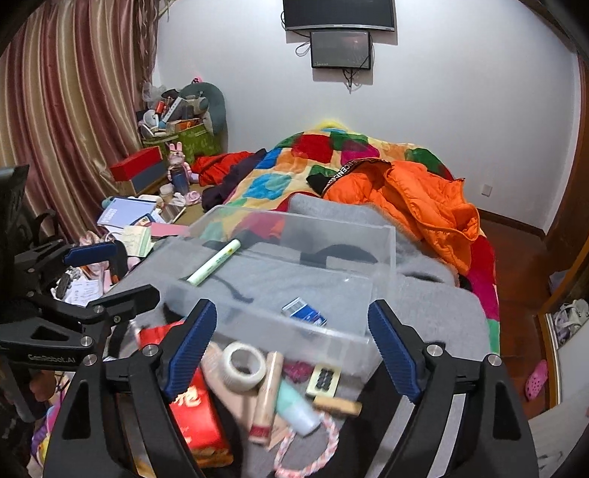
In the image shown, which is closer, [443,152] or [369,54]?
[369,54]

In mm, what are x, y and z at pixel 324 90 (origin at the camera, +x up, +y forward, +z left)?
(1059, 1400, -219)

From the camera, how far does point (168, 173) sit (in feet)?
3.718

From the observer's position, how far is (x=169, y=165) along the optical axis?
1.107m

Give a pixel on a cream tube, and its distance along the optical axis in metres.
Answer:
[267,399], 0.153 metres

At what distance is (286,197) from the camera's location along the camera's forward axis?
2.120 ft

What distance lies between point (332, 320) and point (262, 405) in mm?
129

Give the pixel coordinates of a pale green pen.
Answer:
(214, 263)

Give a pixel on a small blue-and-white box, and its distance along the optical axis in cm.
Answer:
(304, 311), 24.9 cm

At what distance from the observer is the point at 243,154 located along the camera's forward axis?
1211 millimetres

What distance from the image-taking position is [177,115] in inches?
59.71

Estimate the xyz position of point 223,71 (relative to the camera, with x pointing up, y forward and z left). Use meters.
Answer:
(1.375, 1.460, 0.569)

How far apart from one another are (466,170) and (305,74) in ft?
4.626

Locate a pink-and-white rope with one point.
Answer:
(314, 456)

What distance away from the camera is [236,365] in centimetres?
17.3

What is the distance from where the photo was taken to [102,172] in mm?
1277

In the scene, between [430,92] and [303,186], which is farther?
[430,92]

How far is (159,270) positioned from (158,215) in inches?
24.39

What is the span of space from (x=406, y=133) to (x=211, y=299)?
170.6 cm

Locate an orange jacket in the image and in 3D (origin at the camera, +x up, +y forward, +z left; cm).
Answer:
[419, 205], at (6.7, 40.4, -24.4)

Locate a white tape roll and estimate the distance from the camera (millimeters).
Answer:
(244, 366), 173 millimeters

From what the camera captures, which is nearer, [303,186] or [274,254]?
[274,254]

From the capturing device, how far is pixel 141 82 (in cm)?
139.3
